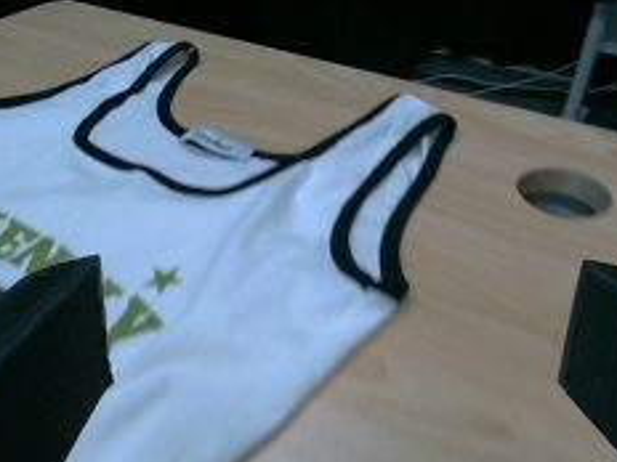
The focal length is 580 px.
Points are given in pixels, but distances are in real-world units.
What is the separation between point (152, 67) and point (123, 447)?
1.061ft

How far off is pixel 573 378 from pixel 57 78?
1.512ft

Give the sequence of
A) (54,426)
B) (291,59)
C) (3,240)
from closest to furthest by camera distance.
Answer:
(54,426) → (3,240) → (291,59)

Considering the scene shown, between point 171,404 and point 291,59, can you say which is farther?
point 291,59

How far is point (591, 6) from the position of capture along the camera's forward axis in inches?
70.18

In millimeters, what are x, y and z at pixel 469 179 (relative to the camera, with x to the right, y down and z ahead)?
(92, -30, 340)

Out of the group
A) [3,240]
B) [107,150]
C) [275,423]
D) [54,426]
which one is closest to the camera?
[54,426]

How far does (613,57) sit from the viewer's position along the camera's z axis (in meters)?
1.846

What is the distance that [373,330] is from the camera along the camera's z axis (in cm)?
24.9

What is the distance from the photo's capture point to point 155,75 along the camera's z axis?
1.465 ft

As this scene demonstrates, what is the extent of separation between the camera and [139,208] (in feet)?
1.015

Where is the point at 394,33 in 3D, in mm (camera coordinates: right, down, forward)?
(269, -624, 1855)

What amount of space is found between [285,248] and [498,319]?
10.2cm

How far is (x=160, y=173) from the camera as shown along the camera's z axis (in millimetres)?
336

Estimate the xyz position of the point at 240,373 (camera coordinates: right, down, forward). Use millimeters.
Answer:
(-27, 56, 225)

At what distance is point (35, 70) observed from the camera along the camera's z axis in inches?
18.55

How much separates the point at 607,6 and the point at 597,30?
0.203 ft

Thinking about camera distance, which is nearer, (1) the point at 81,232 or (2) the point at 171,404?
(2) the point at 171,404

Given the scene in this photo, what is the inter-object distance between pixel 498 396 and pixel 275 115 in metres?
0.251

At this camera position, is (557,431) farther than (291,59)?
No

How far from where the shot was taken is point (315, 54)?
1.623 metres

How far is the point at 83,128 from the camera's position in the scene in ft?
1.257
